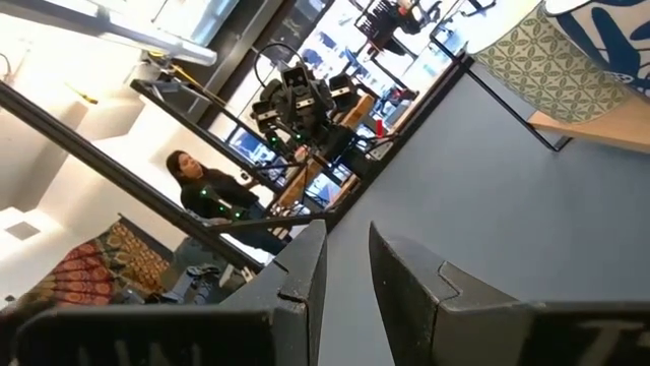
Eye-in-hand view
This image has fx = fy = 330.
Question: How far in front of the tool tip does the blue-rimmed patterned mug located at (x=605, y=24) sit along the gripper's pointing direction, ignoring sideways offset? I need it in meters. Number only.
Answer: 0.091

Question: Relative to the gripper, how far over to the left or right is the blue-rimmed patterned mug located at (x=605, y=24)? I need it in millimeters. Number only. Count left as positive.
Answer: -135

